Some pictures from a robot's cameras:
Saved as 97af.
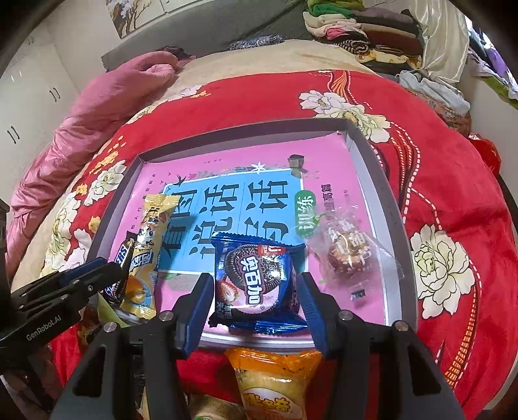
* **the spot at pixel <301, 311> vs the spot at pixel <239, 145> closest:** The spot at pixel <301, 311>.
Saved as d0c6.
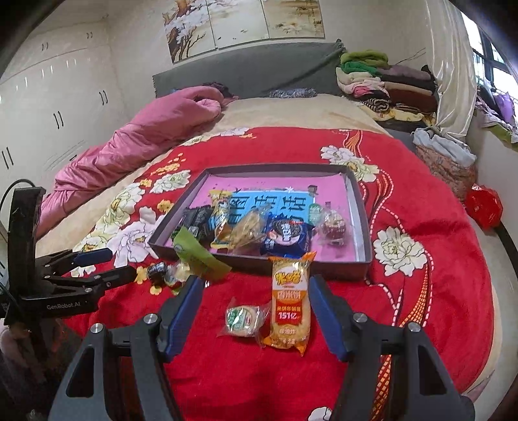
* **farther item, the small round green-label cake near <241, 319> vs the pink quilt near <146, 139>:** The pink quilt.
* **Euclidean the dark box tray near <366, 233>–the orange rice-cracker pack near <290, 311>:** 13.7 centimetres.
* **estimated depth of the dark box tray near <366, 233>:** 22.3 centimetres.
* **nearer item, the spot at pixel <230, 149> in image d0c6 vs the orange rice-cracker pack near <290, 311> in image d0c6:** The orange rice-cracker pack near <290, 311> in image d0c6.
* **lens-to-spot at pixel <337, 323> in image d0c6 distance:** 7.2 centimetres.
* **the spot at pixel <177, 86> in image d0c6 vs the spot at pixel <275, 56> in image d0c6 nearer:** The spot at pixel <275, 56> in image d0c6.
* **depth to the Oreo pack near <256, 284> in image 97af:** 12.3 centimetres.
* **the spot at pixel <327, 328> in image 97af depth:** 6.9 centimetres.
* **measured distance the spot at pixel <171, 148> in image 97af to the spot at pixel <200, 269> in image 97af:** 18.7 centimetres.
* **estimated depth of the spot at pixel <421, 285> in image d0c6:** 17.2 centimetres.
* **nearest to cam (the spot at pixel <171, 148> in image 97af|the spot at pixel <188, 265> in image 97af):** The spot at pixel <188, 265> in image 97af.
